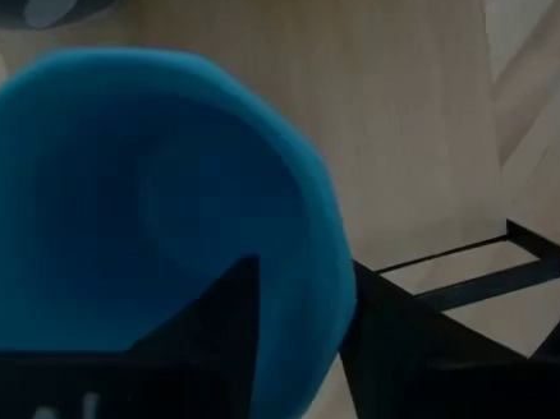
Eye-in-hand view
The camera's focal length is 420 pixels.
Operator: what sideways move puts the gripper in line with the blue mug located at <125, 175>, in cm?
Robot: 6.2 cm left or so.
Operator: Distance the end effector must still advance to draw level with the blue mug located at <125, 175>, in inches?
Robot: The blue mug located at <125, 175>: 2.1 in.
